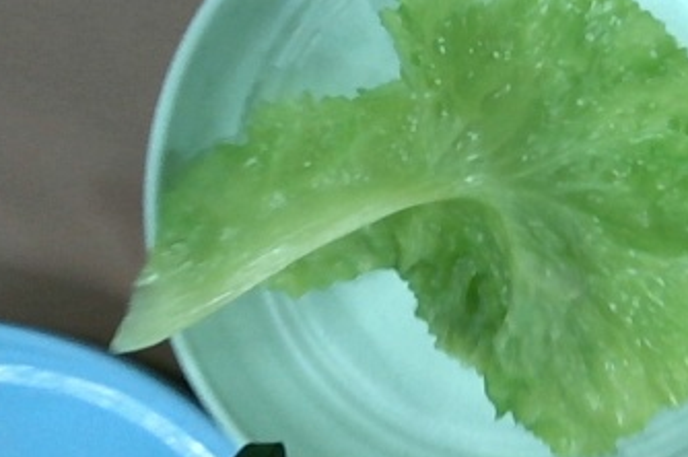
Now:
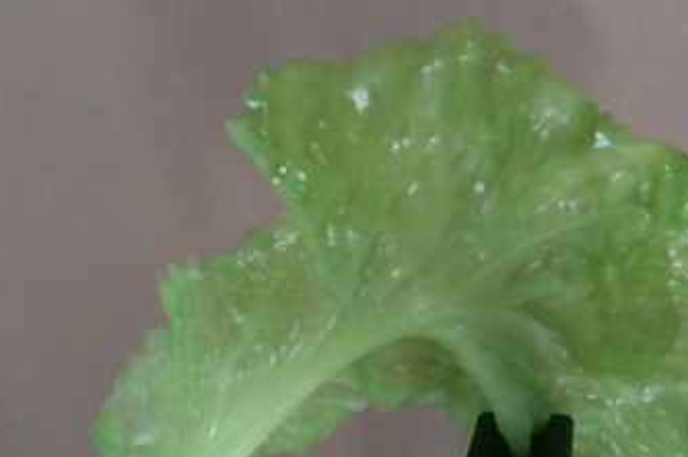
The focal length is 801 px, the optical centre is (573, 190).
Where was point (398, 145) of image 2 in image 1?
moved
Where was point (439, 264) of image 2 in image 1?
moved
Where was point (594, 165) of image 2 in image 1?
moved
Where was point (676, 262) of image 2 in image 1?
moved
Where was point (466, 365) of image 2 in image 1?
moved
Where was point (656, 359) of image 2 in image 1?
moved
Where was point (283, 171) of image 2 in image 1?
moved
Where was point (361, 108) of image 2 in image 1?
moved
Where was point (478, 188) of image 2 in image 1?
moved
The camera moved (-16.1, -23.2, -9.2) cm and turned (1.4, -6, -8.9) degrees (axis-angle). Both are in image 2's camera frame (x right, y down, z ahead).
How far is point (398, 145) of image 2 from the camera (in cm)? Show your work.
Same point in image 1: it moved, so can't triangulate
Estimated depth ≈ 15.2 cm
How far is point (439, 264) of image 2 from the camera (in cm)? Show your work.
Same point in image 1: it moved, so can't triangulate
Estimated depth ≈ 14.9 cm
